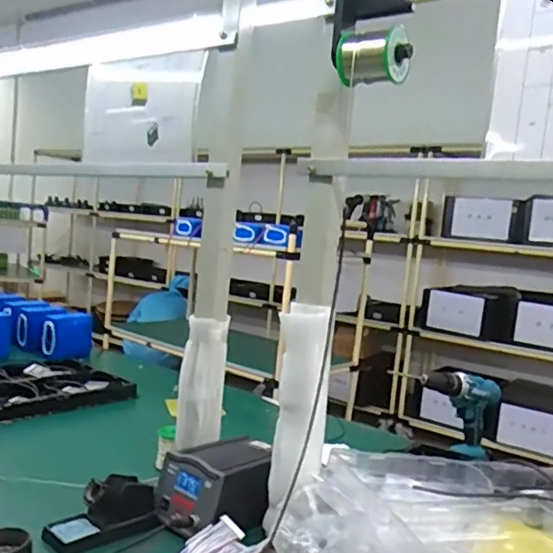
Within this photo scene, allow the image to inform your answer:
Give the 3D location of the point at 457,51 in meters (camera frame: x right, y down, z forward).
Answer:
(0.239, -0.296, 0.765)

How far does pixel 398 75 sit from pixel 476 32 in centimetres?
12.0

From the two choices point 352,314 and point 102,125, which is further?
point 352,314

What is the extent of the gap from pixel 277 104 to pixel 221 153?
0.190m

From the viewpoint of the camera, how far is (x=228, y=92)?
0.987 metres

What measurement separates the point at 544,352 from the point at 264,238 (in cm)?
148.5

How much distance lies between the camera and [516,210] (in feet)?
8.971

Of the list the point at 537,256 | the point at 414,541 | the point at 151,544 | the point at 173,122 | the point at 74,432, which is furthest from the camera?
the point at 537,256

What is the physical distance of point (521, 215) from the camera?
2.716m

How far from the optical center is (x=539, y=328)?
2.658m

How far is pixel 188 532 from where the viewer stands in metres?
0.793

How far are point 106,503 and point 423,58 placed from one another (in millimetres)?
766

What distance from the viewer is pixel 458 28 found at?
0.750 metres

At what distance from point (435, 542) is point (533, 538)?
0.136 metres

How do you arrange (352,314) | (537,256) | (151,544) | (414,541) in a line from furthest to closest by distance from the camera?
(537,256), (352,314), (151,544), (414,541)

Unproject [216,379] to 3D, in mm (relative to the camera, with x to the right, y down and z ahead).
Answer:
(-99, 172, 957)

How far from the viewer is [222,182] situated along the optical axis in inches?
37.48

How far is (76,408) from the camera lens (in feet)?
4.463

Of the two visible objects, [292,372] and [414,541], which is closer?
[414,541]

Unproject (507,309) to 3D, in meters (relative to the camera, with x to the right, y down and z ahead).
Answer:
(1.102, 0.159, 2.769)

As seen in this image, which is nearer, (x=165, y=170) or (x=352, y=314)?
(x=165, y=170)

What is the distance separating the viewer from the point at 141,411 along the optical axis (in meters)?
1.441

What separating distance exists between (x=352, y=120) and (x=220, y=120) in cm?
26.9
